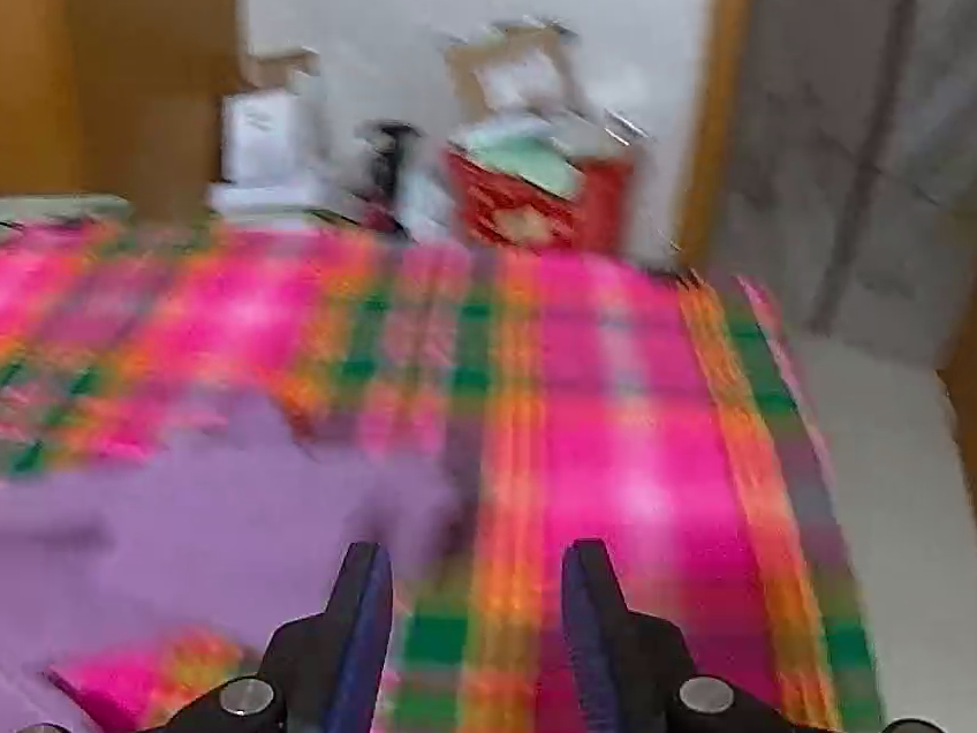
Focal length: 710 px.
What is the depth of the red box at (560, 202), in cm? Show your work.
Actual size ≈ 30.3 cm
Edge pixels: (455, 194), (625, 208)
Size in the image = sqrt((625 - 455)^2 + (208 - 194)^2) = 171 px
Distance from the camera = focal length * actual size / size in the image = 710 * 30.3 / 171 = 125.8 cm
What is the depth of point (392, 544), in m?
0.308
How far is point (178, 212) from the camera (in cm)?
130.8
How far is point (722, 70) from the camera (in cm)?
117.6
